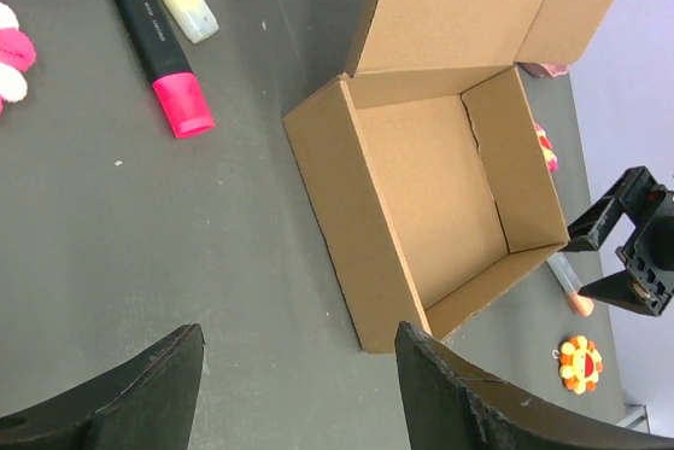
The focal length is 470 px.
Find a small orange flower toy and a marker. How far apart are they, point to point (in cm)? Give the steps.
Small orange flower toy: pixel (581, 368), depth ≈ 55.2 cm
Marker: pixel (165, 66), depth ≈ 26.2 cm
Offset in the image plane ≈ 47.1 cm
Depth offset = 55.2 - 26.2 = 29.0 cm
Distance = √(offset in the image plane² + depth offset²) = √(47.1² + 29.0²) = 55.3 cm
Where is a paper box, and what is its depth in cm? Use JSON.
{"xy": [417, 151], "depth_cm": 43.0}
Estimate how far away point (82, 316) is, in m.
0.23
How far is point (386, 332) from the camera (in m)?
0.33
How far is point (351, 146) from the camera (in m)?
0.29
